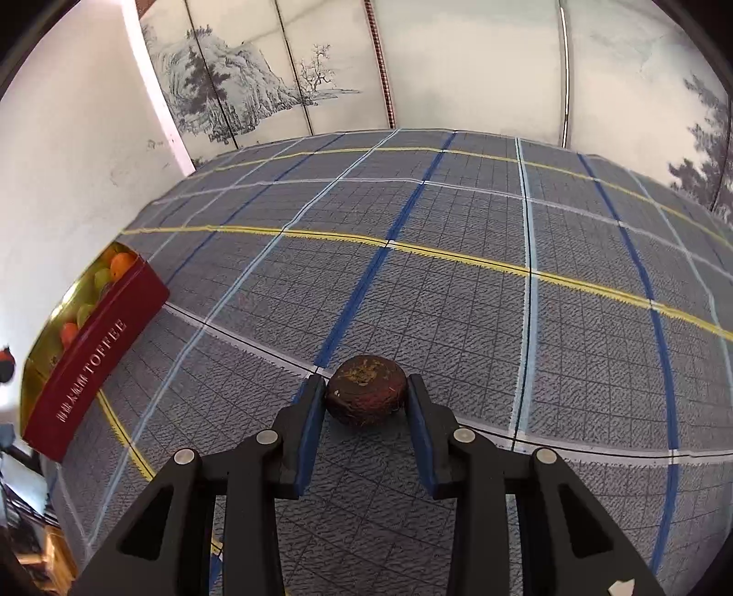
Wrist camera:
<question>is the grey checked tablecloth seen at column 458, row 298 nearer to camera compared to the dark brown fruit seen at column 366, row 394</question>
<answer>no</answer>
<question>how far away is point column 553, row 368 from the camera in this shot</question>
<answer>about 0.119 m</answer>
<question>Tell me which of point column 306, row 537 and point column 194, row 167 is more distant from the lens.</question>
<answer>point column 194, row 167</answer>
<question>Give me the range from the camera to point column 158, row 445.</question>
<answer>about 0.125 m</answer>
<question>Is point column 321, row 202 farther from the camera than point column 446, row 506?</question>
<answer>yes</answer>
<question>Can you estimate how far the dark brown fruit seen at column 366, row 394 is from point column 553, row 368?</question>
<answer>about 0.097 m</answer>
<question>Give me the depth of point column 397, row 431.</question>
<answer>about 0.117 m</answer>
